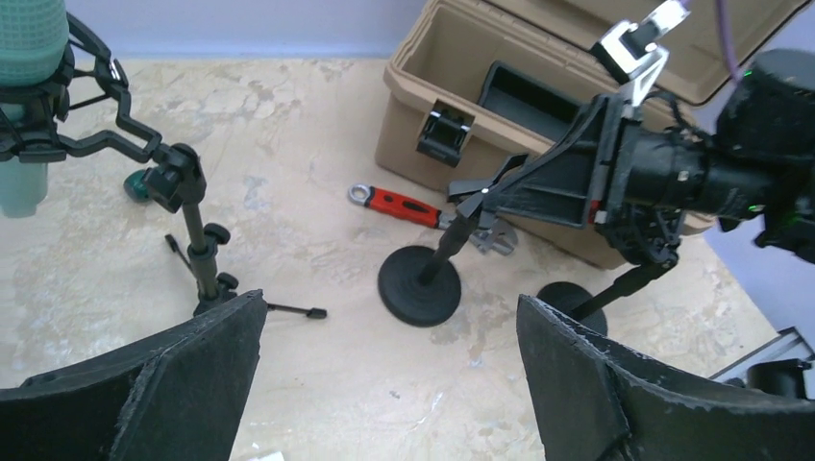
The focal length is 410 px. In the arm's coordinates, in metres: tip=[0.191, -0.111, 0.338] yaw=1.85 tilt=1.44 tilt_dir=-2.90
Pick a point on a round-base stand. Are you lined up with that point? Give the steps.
Round-base stand: pixel (423, 303)
Spot straight below the gripper: (315, 434)
Offset right in the picture ≈ 0.111 m
Offset up in the picture ≈ 0.151 m
Picture right, in the arm's axes = (cos(yaw), sin(yaw)) = (cos(1.85), sin(1.85)) = (-0.276, 0.961)
Picture up, in the arm's axes = (-sin(yaw), cos(yaw)) = (-0.961, -0.276)
Move = offset right * picture right + offset up * picture up = 0.111 * (-0.276, 0.961) + 0.151 * (-0.961, -0.276) = (-0.176, 0.065) m
New position = tip + move = (0.191, -0.111) + (-0.176, 0.065) = (0.015, -0.046) m
Length of the move = sqrt((-0.176)^2 + 0.065^2) = 0.188 m
Lined up (within 0.02 m)? 0.188 >= 0.02, so no
